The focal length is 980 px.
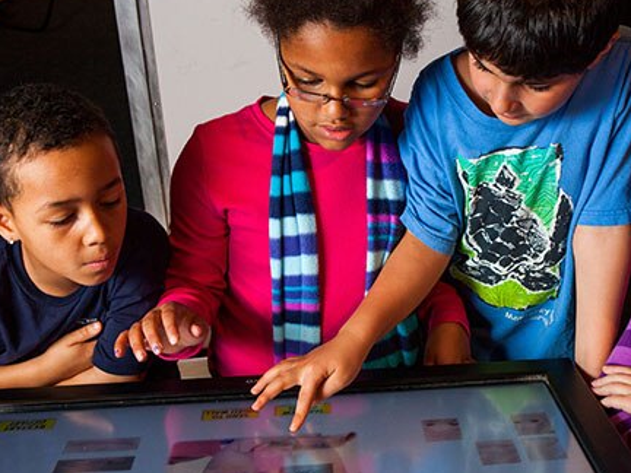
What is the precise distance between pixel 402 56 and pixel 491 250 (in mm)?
281

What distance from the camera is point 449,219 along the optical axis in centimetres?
126

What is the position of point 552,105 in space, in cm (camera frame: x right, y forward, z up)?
(27, 110, 15)

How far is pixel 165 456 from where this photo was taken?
0.99 meters

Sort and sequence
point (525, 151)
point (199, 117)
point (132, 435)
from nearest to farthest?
point (132, 435) < point (525, 151) < point (199, 117)

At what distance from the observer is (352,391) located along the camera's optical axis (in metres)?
1.07

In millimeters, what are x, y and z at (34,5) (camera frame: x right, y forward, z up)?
(-1500, 5432, 1238)

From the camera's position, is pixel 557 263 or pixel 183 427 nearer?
pixel 183 427

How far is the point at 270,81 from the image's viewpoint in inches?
92.1

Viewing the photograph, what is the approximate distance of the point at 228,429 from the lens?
102cm

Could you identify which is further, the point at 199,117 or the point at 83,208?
the point at 199,117

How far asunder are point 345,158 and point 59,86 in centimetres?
39

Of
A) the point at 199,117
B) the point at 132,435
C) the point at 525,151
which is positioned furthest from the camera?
the point at 199,117

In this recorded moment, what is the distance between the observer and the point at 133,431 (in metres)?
1.03

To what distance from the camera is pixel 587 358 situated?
127 centimetres

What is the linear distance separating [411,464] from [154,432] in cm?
27

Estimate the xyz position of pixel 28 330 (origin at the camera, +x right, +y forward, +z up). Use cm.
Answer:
(-37, 131, -12)

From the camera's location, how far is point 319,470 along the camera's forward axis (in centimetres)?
96

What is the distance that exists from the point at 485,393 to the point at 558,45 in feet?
1.25

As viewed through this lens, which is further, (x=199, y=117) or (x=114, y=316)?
(x=199, y=117)

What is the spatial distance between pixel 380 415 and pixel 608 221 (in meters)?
0.39

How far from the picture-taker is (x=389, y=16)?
1.13 meters

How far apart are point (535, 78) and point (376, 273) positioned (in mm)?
395
